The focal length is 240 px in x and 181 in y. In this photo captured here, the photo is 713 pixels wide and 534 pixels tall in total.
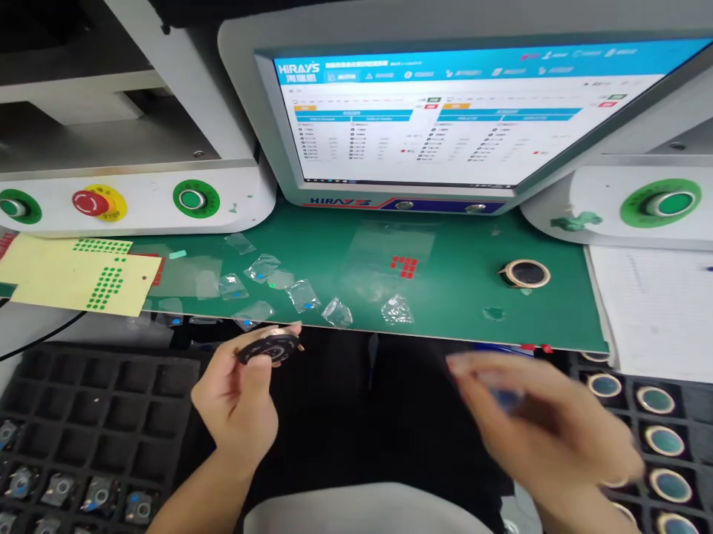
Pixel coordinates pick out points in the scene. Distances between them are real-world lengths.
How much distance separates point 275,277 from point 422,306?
18.7cm

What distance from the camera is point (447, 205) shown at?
306 millimetres

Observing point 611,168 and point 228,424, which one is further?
point 611,168

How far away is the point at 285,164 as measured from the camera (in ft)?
0.760

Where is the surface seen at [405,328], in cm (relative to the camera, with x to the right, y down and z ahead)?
(5.4, 9.5, 28.9)

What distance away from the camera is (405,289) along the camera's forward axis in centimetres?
30.5

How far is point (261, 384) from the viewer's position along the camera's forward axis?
5.87 inches

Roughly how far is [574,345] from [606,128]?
10.64 inches

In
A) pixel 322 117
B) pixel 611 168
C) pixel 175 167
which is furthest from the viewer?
pixel 611 168

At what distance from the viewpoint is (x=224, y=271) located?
296 millimetres

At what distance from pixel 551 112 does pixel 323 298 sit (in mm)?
274

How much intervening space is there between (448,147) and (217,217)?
261mm

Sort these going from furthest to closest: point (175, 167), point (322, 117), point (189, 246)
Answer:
point (189, 246) → point (175, 167) → point (322, 117)

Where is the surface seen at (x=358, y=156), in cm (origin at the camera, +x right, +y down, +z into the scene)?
(0.0, -13.6, 22.5)

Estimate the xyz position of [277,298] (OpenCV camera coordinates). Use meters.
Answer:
(-0.101, 0.053, 0.287)

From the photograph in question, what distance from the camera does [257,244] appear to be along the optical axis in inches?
12.22

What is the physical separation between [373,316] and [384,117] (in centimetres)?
24.7

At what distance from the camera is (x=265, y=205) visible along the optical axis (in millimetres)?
302

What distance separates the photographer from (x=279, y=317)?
281 millimetres

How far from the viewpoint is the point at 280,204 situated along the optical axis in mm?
336

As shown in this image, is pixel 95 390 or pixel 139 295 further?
pixel 95 390

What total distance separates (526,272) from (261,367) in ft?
1.020

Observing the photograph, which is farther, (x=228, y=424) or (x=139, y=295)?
(x=139, y=295)
